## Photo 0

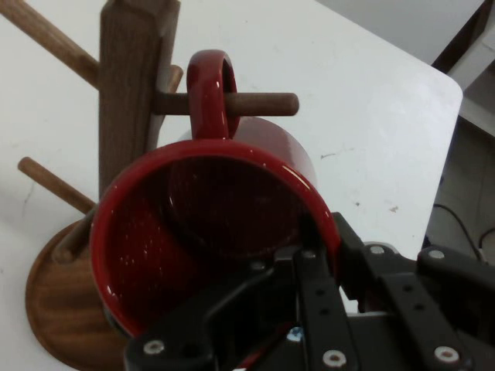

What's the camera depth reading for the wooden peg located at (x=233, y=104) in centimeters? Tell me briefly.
About 17.7 cm.
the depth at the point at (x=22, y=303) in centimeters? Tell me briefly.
Roughly 38.5 cm from the viewpoint.
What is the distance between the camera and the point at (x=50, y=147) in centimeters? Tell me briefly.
Approximately 46.1 cm.
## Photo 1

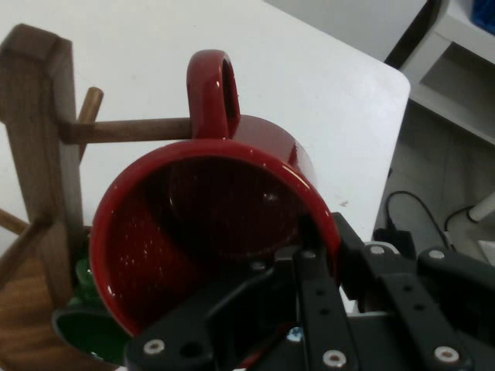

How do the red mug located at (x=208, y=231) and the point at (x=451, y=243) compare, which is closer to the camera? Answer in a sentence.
The red mug located at (x=208, y=231) is closest.
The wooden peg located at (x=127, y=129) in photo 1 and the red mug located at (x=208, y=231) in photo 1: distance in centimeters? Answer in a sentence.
I get 7.4 cm.
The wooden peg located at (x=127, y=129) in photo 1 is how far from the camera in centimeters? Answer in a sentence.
Its depth is about 19.5 cm.
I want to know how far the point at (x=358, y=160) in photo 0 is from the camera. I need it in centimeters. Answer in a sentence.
I'd estimate 58.8 cm.
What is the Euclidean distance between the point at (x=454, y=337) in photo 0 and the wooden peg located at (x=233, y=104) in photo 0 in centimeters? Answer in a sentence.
It's about 11.2 cm.
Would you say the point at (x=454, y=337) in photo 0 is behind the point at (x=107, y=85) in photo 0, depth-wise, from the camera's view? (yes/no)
No.
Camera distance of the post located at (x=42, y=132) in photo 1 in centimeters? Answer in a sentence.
It's roughly 18.7 cm from the lens.
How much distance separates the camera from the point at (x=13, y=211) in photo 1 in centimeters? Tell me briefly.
About 44.3 cm.
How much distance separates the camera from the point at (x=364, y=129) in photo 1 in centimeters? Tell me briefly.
65.9 cm, roughly.
